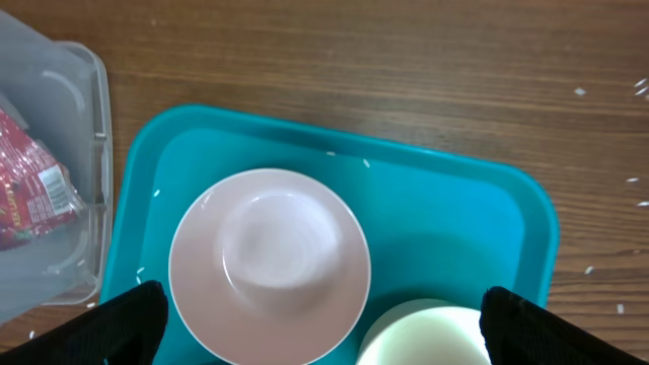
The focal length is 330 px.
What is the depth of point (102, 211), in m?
0.245
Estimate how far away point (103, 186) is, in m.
0.246
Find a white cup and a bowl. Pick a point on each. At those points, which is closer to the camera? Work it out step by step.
White cup: at (426, 335), depth: about 19.2 cm
Bowl: at (270, 265), depth: about 23.6 cm
Comparison: 19.2 < 23.6
Closer to the camera: white cup
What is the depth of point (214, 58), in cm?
24.8
